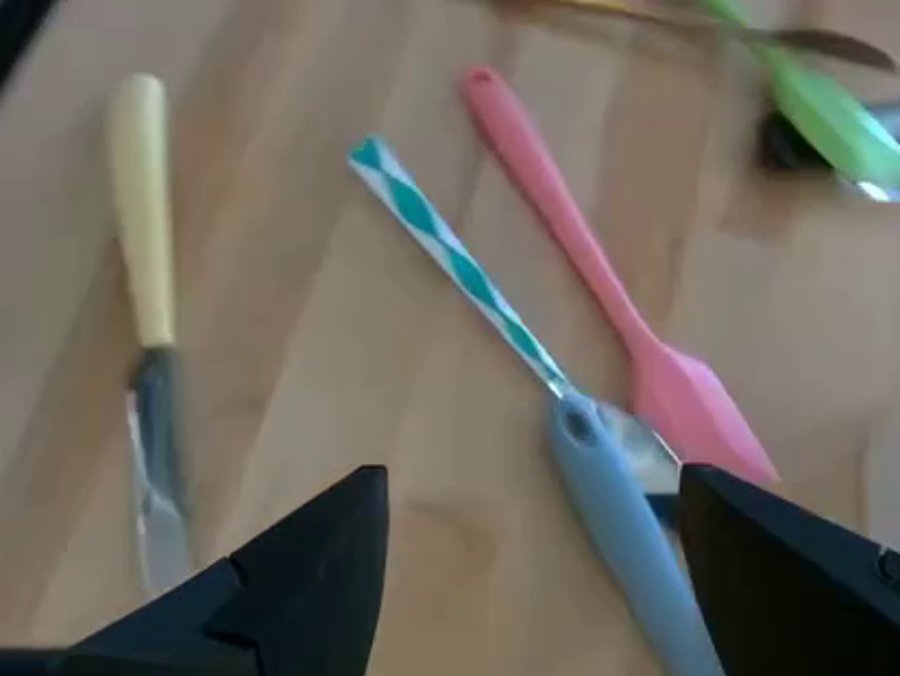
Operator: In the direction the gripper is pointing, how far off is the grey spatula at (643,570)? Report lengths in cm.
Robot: 10.2cm
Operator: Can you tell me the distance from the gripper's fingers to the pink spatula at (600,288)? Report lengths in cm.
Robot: 17.2cm
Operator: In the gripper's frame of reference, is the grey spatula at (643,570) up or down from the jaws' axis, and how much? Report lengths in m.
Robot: 0.085m down
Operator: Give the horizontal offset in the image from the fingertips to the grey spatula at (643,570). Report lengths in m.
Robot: 0.042m right
